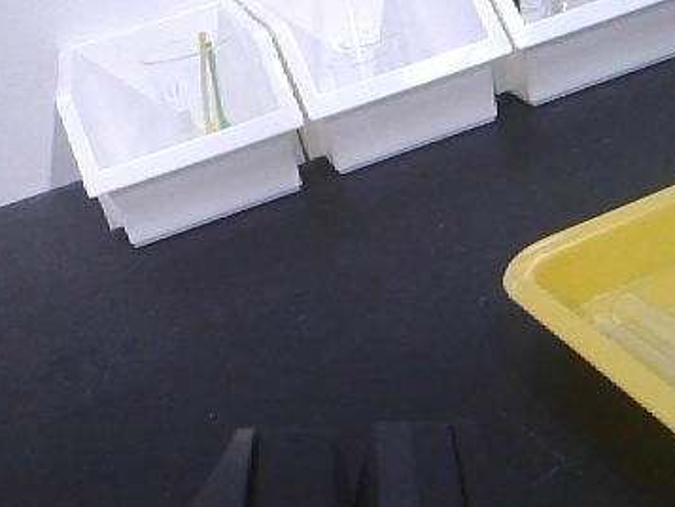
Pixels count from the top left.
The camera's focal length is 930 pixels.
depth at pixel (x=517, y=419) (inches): 15
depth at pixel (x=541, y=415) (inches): 15
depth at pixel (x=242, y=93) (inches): 29
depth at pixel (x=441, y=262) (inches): 21
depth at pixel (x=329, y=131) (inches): 27
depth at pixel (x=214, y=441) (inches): 17
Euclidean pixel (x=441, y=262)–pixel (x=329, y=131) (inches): 7
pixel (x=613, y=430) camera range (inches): 15
